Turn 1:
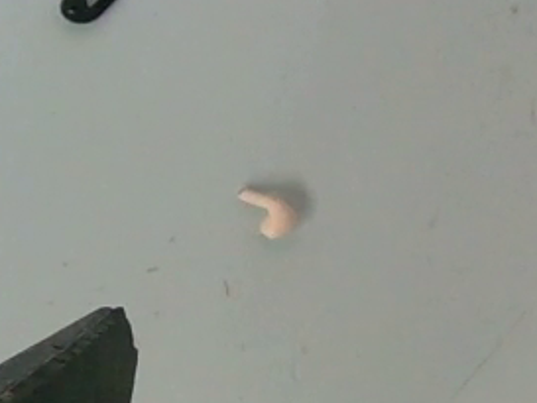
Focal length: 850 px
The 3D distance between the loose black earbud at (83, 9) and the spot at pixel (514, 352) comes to 28 cm.
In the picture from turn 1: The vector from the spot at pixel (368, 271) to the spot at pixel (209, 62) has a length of 14 cm.
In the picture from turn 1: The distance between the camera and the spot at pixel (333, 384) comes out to 41 cm.
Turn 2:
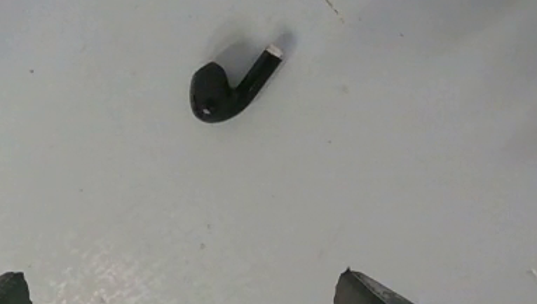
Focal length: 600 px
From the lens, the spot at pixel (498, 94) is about 17 cm away.
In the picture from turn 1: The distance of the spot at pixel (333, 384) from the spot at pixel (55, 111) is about 20 cm.
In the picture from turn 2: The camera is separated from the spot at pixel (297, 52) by 19 cm.
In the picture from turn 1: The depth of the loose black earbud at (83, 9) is 45 cm.
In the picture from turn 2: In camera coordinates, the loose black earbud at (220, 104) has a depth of 19 cm.
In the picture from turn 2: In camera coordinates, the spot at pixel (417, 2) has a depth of 17 cm.
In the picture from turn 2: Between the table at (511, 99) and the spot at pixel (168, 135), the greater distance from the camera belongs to the spot at pixel (168, 135).
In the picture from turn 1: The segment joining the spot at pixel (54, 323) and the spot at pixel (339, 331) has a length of 14 cm.
